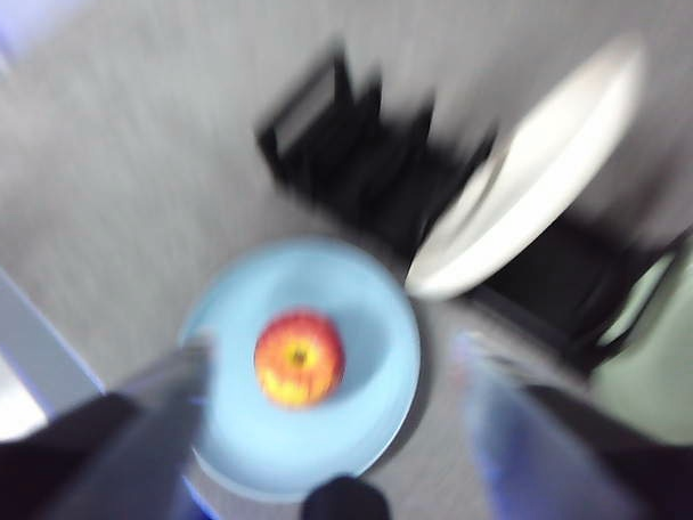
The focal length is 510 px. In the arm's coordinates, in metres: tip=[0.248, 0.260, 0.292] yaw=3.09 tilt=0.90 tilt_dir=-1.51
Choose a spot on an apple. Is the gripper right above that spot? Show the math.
Apple: pixel (298, 358)
Going straight down, the gripper lands at: (385, 472)
Offset right in the image ≈ -0.055 m
Offset up in the image ≈ 0.066 m
Image right, in the arm's axes = (cos(yaw), sin(yaw)) = (cos(3.09), sin(3.09)) = (-0.999, 0.052)
Image up, in the arm's axes = (-sin(yaw), cos(yaw)) = (-0.052, -0.999)
Move = offset right × image right + offset up × image up = -0.055 × (-0.999, 0.052) + 0.066 × (-0.052, -0.999) = (0.052, -0.069) m
Goal = tip + move = (0.248, 0.260) + (0.052, -0.069) = (0.300, 0.191) m
Distance to move = √(0.052² + (-0.069)²) = 0.086 m
Lined up (within 0.02 m)? 0.086 ≥ 0.02, so no
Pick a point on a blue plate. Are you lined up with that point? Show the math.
Blue plate: pixel (363, 429)
Going straight down, the gripper lands at: (385, 472)
Offset right in the image ≈ -0.015 m
Offset up in the image ≈ 0.028 m
Image right, in the arm's axes = (cos(yaw), sin(yaw)) = (cos(3.09), sin(3.09)) = (-0.999, 0.052)
Image up, in the arm's axes = (-sin(yaw), cos(yaw)) = (-0.052, -0.999)
Move = offset right × image right + offset up × image up = -0.015 × (-0.999, 0.052) + 0.028 × (-0.052, -0.999) = (0.014, -0.029) m
Goal = tip + move = (0.248, 0.260) + (0.014, -0.029) = (0.262, 0.231) m
Distance to move = √(0.014² + (-0.029)²) = 0.032 m
Lined up (within 0.02 m)? 0.032 ≥ 0.02, so no
